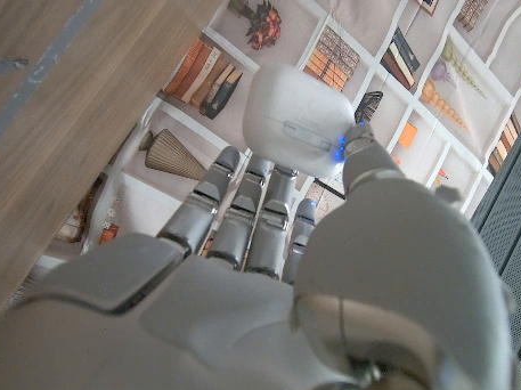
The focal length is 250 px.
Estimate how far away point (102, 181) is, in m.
0.474
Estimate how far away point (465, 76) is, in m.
0.694
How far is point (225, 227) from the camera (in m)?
0.129
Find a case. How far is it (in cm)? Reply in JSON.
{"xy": [298, 107], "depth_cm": 12.1}
